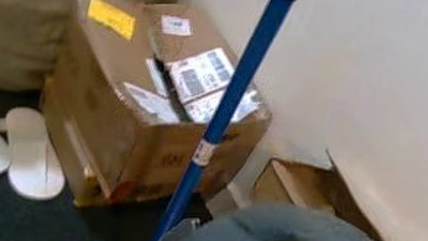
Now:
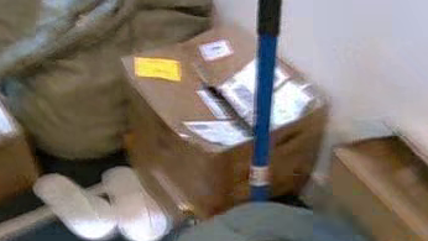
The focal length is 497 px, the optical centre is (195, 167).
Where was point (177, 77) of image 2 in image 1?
[129, 35]
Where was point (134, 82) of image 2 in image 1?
[82, 20]
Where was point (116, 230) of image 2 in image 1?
[4, 174]
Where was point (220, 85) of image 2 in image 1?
[170, 62]
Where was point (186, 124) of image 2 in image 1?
[126, 85]
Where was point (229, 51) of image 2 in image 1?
[189, 32]
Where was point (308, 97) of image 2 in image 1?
[255, 105]
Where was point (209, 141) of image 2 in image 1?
[146, 111]
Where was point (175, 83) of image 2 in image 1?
[125, 40]
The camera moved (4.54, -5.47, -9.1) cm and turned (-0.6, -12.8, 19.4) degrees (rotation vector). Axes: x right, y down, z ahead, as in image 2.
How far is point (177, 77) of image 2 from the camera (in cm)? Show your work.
Same point in image 1: (129, 35)
Lens distortion: small
Corrected for the turn = (129, 35) rotated by (0.6, 12.8, -19.4) degrees = (198, 42)
Parallax in y = 42 − 77 = -35 px
Pixels from centre = 42 − 167 = -125 px
Depth = (focal length × move down − pixels from centre × move ahead) ÷ parallax = (497 × (-5.47) − (-125) × (-9.1)) ÷ (-35) = (-2718.59 − 1137.5) ÷ (-35) = -3856.09 ÷ (-35) = 110.2 cm
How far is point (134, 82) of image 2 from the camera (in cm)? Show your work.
Same point in image 1: (82, 20)
Lens distortion: small
Corrected for the turn = (82, 20) rotated by (0.6, 12.8, -19.4) degrees = (151, 46)
Parallax in y = 46 − 82 = -36 px
Pixels from centre = 46 − 167 = -121 px
Depth = (focal length × move down − pixels from centre × move ahead) ÷ parallax = (497 × (-5.47) − (-121) × (-9.1)) ÷ (-36) = (-2718.59 − 1101.1) ÷ (-36) = -3819.69 ÷ (-36) = 106.1 cm
